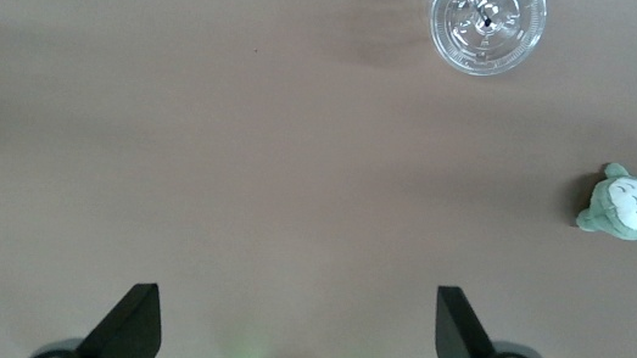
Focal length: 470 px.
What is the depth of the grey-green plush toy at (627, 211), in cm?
55.8
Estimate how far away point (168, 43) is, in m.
0.55
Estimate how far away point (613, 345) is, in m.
0.69
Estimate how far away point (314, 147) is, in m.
0.59
